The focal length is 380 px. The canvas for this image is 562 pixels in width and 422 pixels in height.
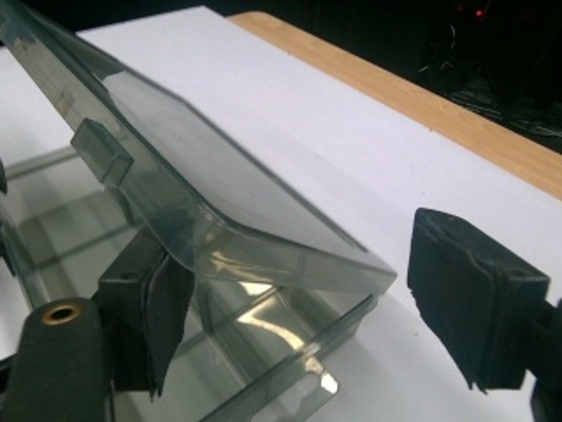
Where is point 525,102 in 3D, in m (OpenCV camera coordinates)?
(1.092, -0.483, 1.730)

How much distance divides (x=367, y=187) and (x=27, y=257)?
232mm

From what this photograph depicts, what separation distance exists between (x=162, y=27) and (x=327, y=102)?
0.881 feet

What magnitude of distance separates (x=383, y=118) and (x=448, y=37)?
159.3 centimetres

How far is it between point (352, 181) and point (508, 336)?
0.761 ft

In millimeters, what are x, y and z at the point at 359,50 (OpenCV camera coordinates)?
(314, -649, 1548)

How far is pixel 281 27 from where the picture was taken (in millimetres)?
565

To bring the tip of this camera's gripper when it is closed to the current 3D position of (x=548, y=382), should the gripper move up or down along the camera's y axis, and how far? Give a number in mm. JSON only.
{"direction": "down", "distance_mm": 21}

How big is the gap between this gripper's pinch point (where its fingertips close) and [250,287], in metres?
0.117

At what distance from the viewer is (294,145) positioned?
327 mm

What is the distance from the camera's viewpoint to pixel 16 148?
302mm

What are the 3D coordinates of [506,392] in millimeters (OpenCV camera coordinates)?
(111, 89, 190)

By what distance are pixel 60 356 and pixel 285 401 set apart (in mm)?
115

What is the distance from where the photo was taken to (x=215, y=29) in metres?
0.501

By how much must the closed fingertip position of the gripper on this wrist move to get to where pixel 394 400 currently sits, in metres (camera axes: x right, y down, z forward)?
(0.049, 0.084, 0.072)

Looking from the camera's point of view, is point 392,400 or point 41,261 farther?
point 41,261

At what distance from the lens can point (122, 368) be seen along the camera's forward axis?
2.61 inches

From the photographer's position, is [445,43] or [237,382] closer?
[237,382]

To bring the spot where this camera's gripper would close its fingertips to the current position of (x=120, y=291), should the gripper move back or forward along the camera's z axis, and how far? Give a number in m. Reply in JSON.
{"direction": "back", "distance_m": 0.048}

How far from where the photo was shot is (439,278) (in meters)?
0.084

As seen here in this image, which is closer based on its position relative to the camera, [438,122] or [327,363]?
[327,363]

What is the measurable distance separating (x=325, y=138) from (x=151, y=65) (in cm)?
22.1

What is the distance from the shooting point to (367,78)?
0.463 m

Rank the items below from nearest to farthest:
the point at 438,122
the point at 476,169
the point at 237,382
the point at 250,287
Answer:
the point at 237,382 < the point at 250,287 < the point at 476,169 < the point at 438,122

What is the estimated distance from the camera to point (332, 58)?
49.5cm

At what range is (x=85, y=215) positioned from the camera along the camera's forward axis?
10.04 inches

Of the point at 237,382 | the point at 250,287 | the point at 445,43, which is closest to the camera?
the point at 237,382
